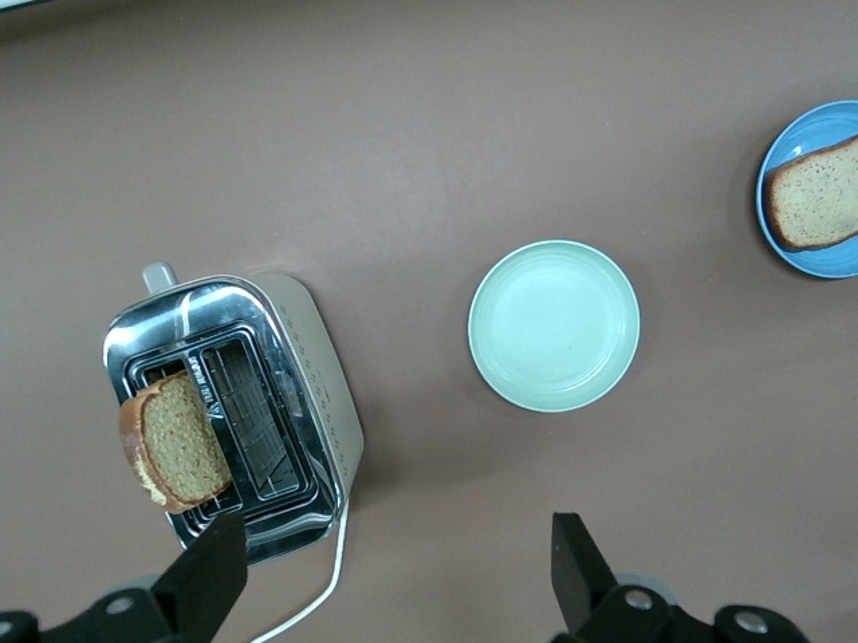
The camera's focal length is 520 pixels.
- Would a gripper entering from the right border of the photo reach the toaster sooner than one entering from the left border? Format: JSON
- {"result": "no"}
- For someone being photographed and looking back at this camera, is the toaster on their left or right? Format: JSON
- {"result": "right"}
